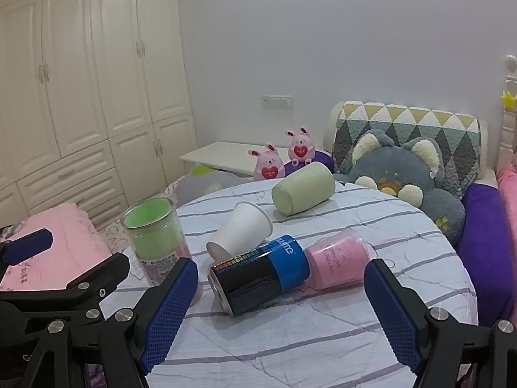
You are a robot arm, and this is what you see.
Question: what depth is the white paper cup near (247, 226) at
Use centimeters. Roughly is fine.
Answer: 37 cm

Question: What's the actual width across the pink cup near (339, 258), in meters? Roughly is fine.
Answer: 0.07 m

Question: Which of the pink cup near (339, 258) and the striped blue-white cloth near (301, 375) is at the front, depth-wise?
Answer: the striped blue-white cloth

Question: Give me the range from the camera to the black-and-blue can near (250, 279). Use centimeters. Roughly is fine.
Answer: 28 cm

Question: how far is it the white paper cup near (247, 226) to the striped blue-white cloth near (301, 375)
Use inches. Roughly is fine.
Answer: 9 in

